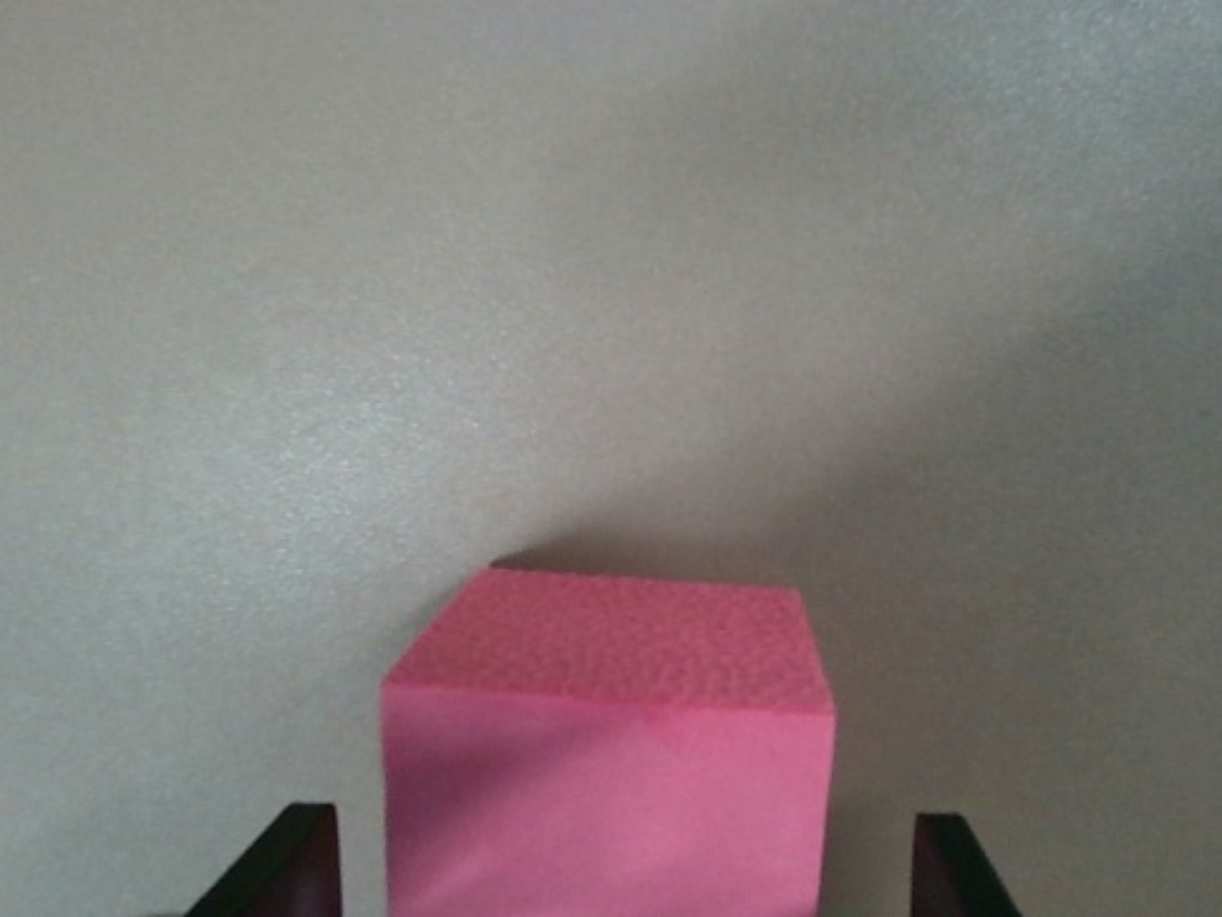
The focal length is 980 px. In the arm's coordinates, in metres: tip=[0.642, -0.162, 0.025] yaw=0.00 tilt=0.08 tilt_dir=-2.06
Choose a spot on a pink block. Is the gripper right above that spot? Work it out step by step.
Pink block: at (611, 847)
Spot straight below the gripper: (626, 863)
Offset right in the picture ≈ 0.001 m
Offset up in the picture ≈ 0.019 m
Picture right, in the arm's axes = (cos(yaw), sin(yaw)) = (cos(0.00), sin(0.00)) = (1.000, 0.000)
Picture up, in the arm's axes = (-sin(yaw), cos(yaw)) = (0.000, 1.000)
Move = offset right × picture right + offset up × picture up = 0.001 × (1.000, 0.000) + 0.019 × (0.000, 1.000) = (0.001, 0.019) m
Goal = tip + move = (0.642, -0.162) + (0.001, 0.019) = (0.643, -0.143) m
Length of the move = √(0.001² + 0.019²) = 0.019 m
Lined up (within 0.02 m)? 0.019 < 0.02, so yes
